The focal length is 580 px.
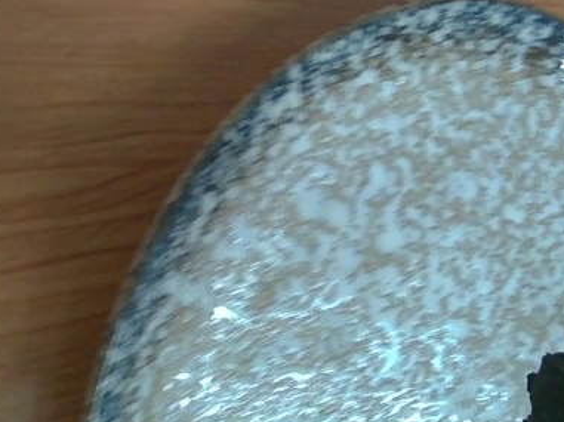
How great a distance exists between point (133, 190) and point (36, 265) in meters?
0.030

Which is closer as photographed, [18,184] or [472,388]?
[18,184]

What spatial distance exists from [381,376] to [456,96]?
0.091 meters

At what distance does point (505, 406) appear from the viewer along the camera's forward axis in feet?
0.678

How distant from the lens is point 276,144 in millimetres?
153

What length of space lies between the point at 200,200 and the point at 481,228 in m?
0.106

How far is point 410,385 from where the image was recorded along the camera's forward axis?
0.609ft

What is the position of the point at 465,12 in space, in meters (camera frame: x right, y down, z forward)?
(0.056, -0.060, 0.176)

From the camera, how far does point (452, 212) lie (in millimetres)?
192

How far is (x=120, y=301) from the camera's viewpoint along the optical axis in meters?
0.125

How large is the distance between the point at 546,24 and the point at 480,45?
2.8cm

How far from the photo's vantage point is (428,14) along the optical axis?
0.169 m

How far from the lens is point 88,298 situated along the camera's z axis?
0.143 meters

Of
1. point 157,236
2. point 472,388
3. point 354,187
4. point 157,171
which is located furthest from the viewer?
point 472,388

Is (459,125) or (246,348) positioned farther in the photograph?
(459,125)

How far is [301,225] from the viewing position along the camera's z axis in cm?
16.3

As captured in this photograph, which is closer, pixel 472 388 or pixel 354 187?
pixel 354 187

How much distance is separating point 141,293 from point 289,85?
0.211 ft

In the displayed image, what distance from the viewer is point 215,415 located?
152mm

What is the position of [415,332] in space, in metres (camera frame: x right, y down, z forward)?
(0.041, 0.038, 0.186)

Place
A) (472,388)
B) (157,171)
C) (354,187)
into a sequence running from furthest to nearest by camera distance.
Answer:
(472,388)
(354,187)
(157,171)

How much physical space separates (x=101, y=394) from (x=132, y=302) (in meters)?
0.020

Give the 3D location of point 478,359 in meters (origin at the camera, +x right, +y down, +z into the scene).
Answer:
(0.065, 0.049, 0.200)
